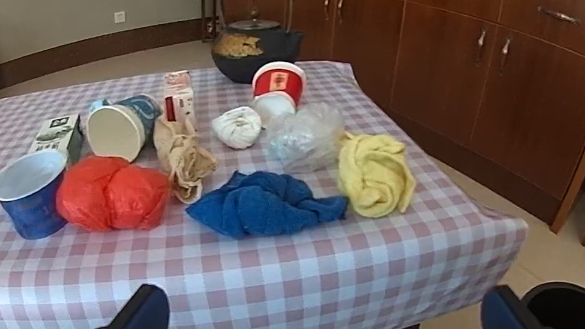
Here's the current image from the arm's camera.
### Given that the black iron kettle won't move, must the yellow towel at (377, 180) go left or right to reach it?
Left.

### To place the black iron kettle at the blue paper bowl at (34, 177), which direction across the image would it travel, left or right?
Left.

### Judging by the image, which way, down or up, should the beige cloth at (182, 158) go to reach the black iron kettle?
Up.

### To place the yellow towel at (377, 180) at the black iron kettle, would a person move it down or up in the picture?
Up.

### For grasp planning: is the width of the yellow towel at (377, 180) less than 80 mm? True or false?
True.

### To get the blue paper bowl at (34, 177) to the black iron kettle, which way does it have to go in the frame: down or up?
Up.

